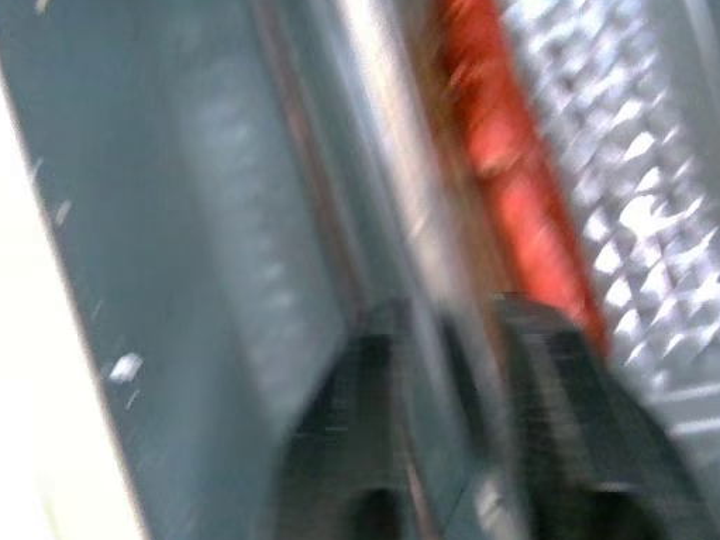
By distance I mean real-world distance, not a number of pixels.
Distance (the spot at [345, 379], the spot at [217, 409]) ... 7.6 cm.
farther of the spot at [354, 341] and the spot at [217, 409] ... The spot at [217, 409].
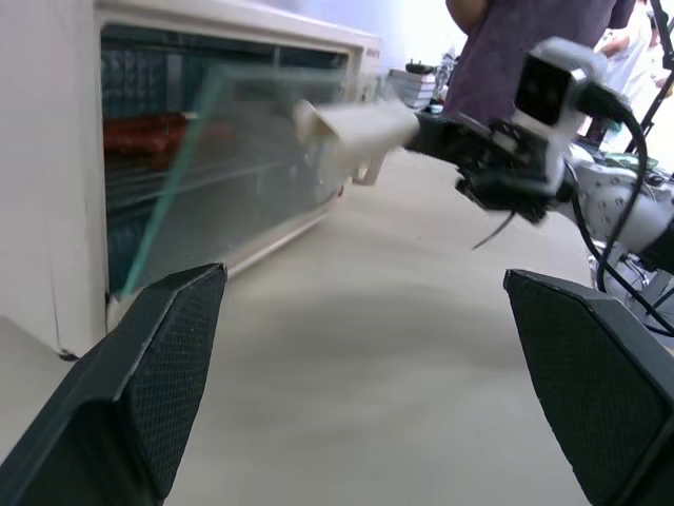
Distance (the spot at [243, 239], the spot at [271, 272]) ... 5.0 cm.
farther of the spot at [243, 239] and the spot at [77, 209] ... The spot at [243, 239].
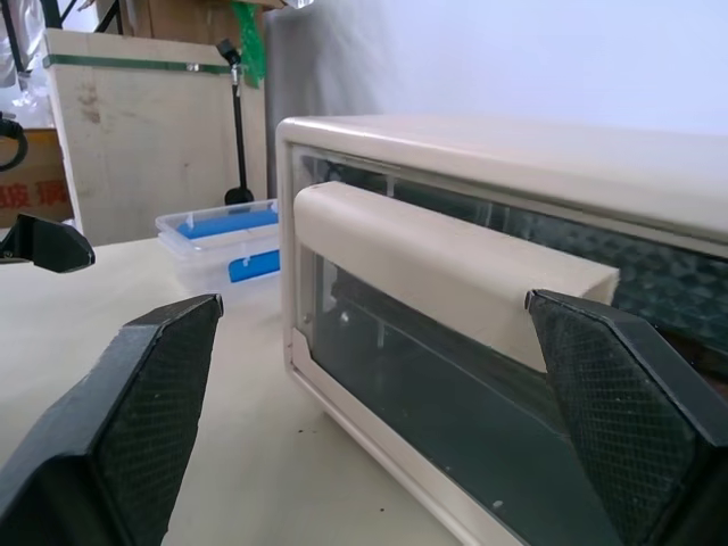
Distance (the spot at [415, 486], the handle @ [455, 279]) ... 13.5 cm.
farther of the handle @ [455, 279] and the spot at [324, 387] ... The spot at [324, 387].
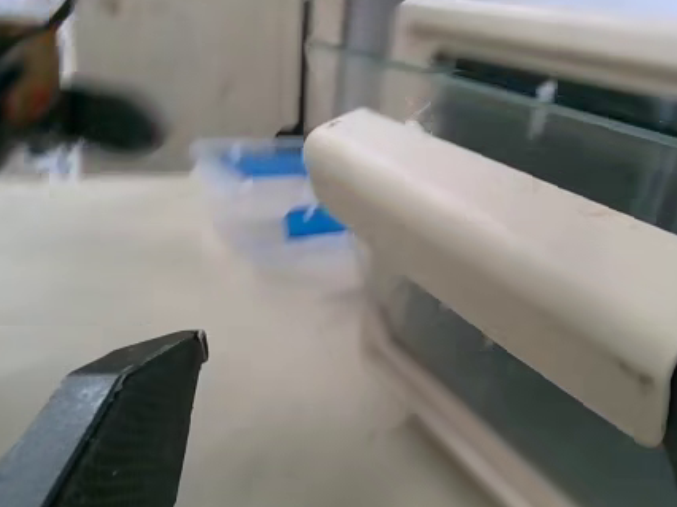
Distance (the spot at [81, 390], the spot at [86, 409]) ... 0.5 cm.
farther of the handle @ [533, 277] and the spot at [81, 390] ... The handle @ [533, 277].
